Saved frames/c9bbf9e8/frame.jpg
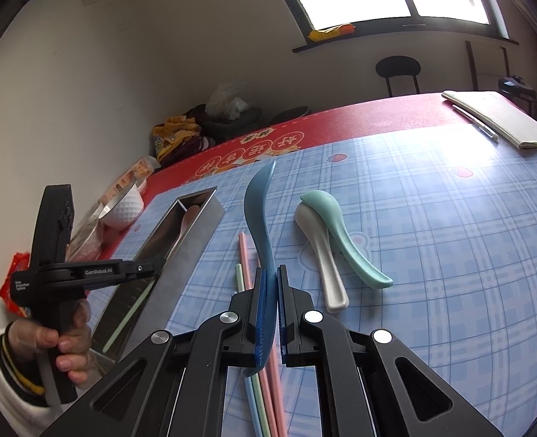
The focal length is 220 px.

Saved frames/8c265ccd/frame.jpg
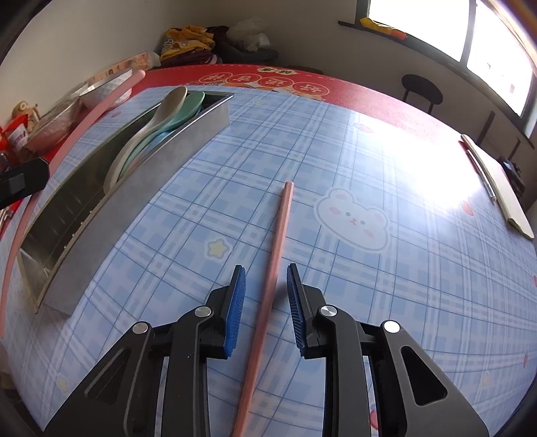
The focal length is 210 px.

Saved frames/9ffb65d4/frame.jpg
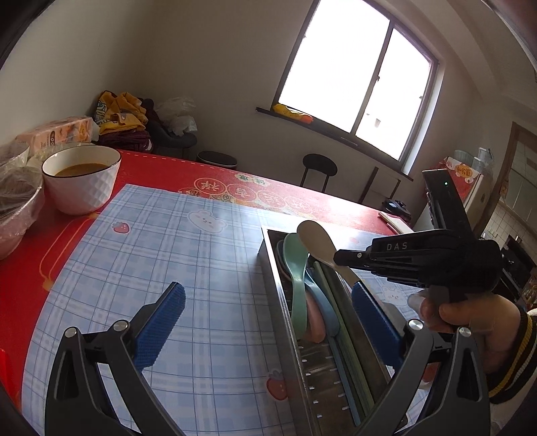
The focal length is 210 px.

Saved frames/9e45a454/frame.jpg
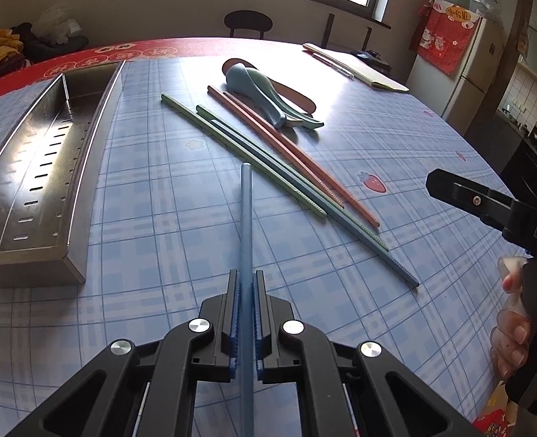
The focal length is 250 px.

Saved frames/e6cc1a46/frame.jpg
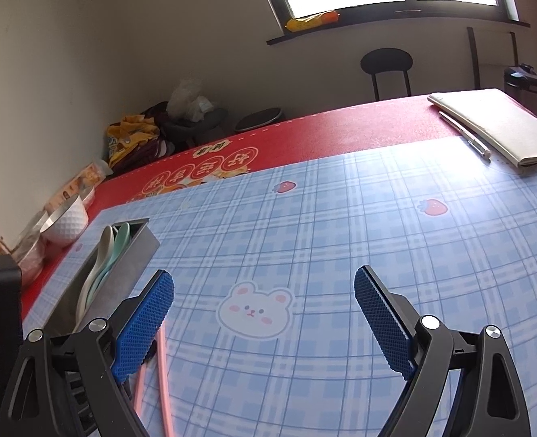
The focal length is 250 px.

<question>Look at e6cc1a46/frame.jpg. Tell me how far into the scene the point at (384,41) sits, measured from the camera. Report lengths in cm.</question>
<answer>Close to 84.3 cm.</answer>
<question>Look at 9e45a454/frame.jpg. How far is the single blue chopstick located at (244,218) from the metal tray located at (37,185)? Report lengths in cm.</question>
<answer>Estimated: 17.5 cm.</answer>
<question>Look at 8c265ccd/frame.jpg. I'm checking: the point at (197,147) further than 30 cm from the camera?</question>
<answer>No.</answer>
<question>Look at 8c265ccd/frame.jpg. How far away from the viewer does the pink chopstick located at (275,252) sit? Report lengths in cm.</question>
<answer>The camera is 13.6 cm from the pink chopstick located at (275,252).</answer>
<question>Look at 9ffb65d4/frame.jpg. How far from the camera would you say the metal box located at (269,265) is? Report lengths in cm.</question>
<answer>Around 24.2 cm.</answer>
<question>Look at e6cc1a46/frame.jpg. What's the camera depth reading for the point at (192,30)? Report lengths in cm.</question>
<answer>Its depth is about 96.4 cm.</answer>
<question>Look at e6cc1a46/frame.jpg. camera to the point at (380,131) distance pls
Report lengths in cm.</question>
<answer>Its depth is about 34.4 cm.</answer>
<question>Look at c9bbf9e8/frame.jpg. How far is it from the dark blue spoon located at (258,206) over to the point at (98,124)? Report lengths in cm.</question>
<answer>roughly 107.3 cm</answer>
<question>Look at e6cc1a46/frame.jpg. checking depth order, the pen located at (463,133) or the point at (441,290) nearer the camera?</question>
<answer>The point at (441,290).</answer>
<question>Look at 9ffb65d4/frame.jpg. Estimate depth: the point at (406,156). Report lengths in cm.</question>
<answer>Close to 161.2 cm.</answer>
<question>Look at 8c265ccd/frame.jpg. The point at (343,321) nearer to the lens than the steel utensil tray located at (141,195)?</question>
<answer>Yes.</answer>
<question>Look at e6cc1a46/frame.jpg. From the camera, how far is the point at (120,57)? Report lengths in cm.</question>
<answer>Its depth is about 100.5 cm.</answer>
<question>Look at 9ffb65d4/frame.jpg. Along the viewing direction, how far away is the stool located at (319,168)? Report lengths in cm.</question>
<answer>Looks like 131.0 cm.</answer>
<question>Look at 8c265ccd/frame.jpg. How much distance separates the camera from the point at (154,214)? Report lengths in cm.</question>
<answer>15.8 cm from the camera.</answer>
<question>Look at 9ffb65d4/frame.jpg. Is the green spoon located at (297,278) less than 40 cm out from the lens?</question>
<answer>Yes.</answer>
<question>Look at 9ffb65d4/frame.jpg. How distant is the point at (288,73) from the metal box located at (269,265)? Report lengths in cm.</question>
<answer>Roughly 132.4 cm.</answer>
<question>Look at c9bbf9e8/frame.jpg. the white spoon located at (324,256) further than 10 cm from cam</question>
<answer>Yes.</answer>
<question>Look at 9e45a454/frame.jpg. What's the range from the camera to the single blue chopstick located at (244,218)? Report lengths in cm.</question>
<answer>About 15.7 cm.</answer>
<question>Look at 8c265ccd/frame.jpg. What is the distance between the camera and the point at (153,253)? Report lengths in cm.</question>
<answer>Maybe 13.7 cm.</answer>
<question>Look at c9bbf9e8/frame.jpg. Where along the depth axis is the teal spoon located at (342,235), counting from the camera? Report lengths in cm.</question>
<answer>Roughly 18.5 cm.</answer>
